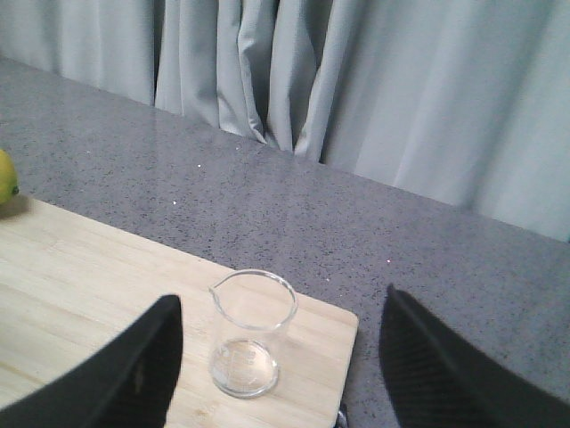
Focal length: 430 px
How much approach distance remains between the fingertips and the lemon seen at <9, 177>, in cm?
24.0 cm

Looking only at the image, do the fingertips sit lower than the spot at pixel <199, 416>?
No

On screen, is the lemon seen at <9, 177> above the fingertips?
Yes

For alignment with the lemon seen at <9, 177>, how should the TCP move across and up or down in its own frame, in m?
Left 0.219 m, down 0.033 m

